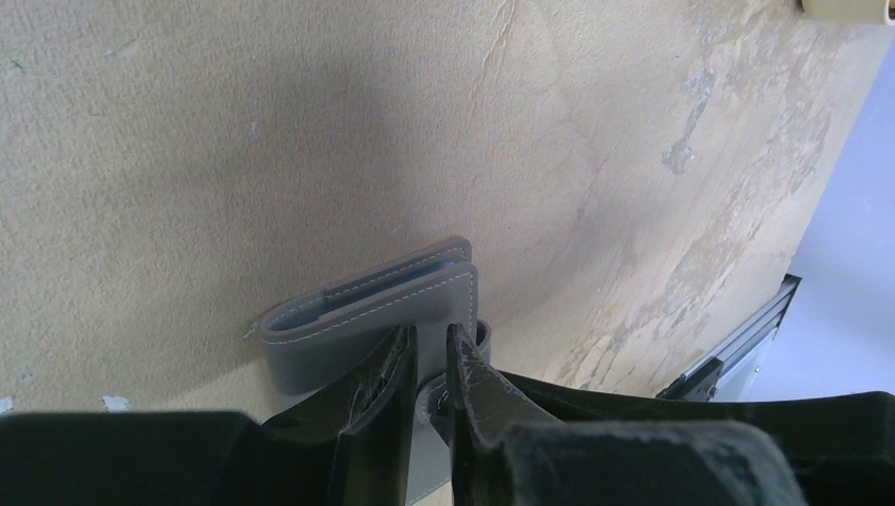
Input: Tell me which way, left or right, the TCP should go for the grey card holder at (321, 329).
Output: Left.
